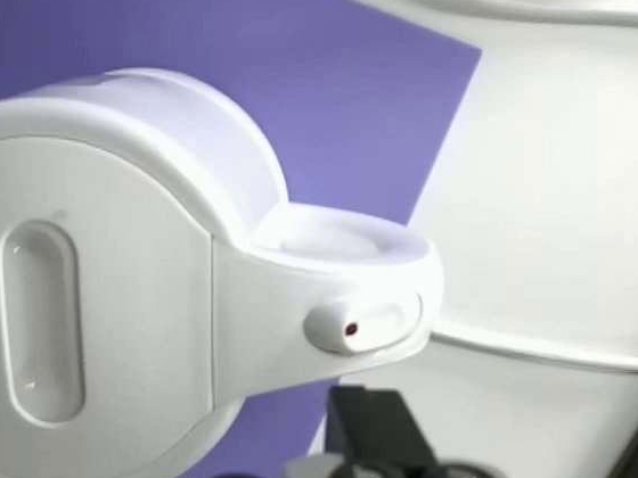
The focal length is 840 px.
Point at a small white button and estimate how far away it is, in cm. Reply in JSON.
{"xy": [358, 323], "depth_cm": 24.1}
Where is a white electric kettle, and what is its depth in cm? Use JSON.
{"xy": [84, 283], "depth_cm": 23.5}
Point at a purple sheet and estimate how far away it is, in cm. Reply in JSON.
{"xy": [29, 14], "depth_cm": 38.4}
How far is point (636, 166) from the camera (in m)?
0.382
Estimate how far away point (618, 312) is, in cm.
40.4
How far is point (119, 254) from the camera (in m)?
0.233
